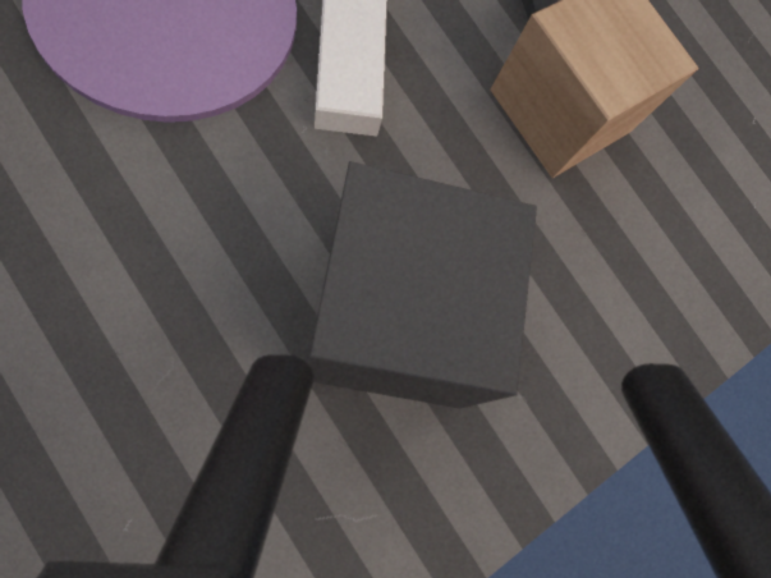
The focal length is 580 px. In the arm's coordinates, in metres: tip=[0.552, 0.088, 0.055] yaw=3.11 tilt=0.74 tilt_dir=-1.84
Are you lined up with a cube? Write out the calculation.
Cube: pixel (423, 290)
Going straight down, the gripper lands at: (396, 407)
Error right in the image ~ -0.003 m
Error up in the image ~ 0.027 m
Image right, in the arm's axes = (cos(yaw), sin(yaw)) = (cos(3.11), sin(3.11)) = (-1.000, 0.032)
Image up, in the arm's axes = (-sin(yaw), cos(yaw)) = (-0.032, -1.000)
Move = error right * image right + error up * image up = -0.003 * (-1.000, 0.032) + 0.027 * (-0.032, -1.000) = (0.002, -0.027) m
Goal = tip + move = (0.552, 0.088) + (0.002, -0.027) = (0.554, 0.061) m
Distance to move = sqrt(0.002**2 + (-0.027)**2) = 0.027 m
Lined up (within 0.02 m)? 0.027 >= 0.02, so no
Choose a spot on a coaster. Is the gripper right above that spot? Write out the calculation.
Coaster: pixel (164, 51)
Going straight down, the gripper lands at: (396, 407)
Error right in the image ~ -0.089 m
Error up in the image ~ 0.123 m
Image right, in the arm's axes = (cos(yaw), sin(yaw)) = (cos(3.11), sin(3.11)) = (-1.000, 0.032)
Image up, in the arm's axes = (-sin(yaw), cos(yaw)) = (-0.032, -1.000)
Move = error right * image right + error up * image up = -0.089 * (-1.000, 0.032) + 0.123 * (-0.032, -1.000) = (0.085, -0.126) m
Goal = tip + move = (0.552, 0.088) + (0.085, -0.126) = (0.637, -0.038) m
Distance to move = sqrt(0.085**2 + (-0.126)**2) = 0.152 m
Lined up (within 0.02 m)? 0.152 >= 0.02, so no
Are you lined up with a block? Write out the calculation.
Block: pixel (350, 67)
Going straight down, the gripper lands at: (396, 407)
Error right in the image ~ -0.023 m
Error up in the image ~ 0.120 m
Image right, in the arm's axes = (cos(yaw), sin(yaw)) = (cos(3.11), sin(3.11)) = (-1.000, 0.032)
Image up, in the arm's axes = (-sin(yaw), cos(yaw)) = (-0.032, -1.000)
Move = error right * image right + error up * image up = -0.023 * (-1.000, 0.032) + 0.120 * (-0.032, -1.000) = (0.019, -0.121) m
Goal = tip + move = (0.552, 0.088) + (0.019, -0.121) = (0.571, -0.033) m
Distance to move = sqrt(0.019**2 + (-0.121)**2) = 0.122 m
Lined up (within 0.02 m)? 0.122 >= 0.02, so no
